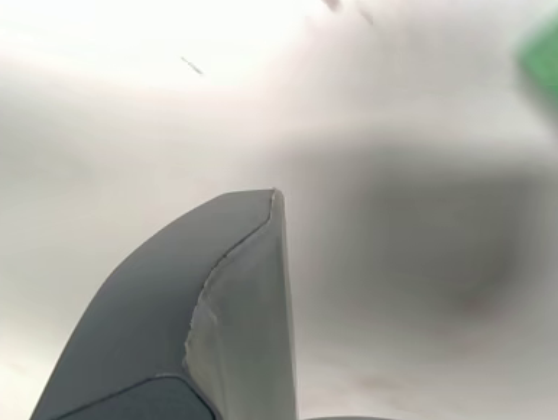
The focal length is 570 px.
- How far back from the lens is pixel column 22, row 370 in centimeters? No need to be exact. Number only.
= 33
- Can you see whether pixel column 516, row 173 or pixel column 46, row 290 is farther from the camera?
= pixel column 46, row 290
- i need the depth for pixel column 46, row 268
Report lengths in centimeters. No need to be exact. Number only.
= 29
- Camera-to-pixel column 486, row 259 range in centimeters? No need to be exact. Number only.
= 27
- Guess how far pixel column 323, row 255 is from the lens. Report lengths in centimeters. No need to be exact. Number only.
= 28
